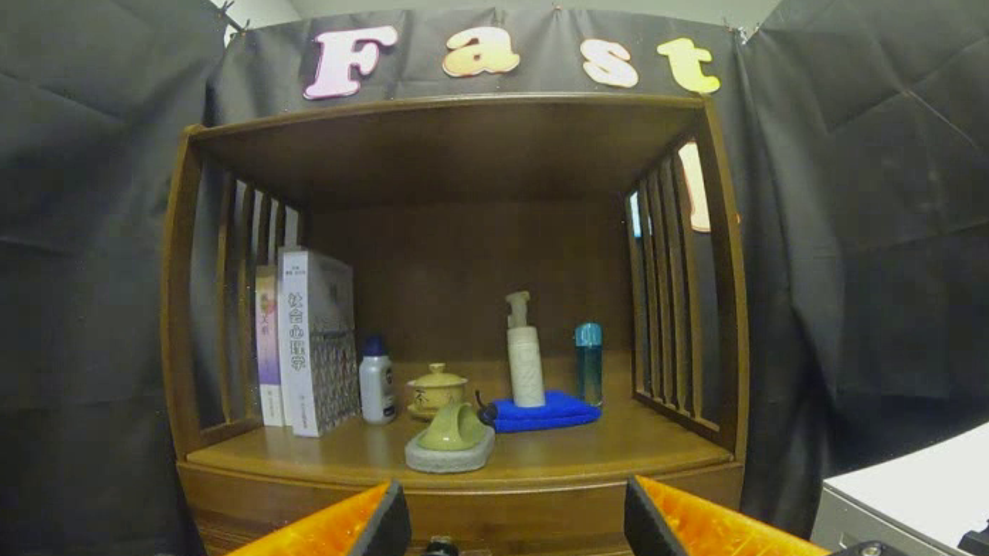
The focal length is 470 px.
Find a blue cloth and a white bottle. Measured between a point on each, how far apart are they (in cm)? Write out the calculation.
Blue cloth: at (568, 410), depth ≈ 54.0 cm
White bottle: at (524, 336), depth ≈ 61.9 cm
Offset across the image ≈ 10.8 cm
Depth offset = 61.9 - 54.0 = 7.9 cm
Straight-line distance = √(offset across the image² + depth offset²) = √(10.8² + 7.9²) = 13.4 cm
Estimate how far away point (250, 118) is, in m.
1.122
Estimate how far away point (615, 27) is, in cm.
137.4
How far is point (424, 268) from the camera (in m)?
0.706
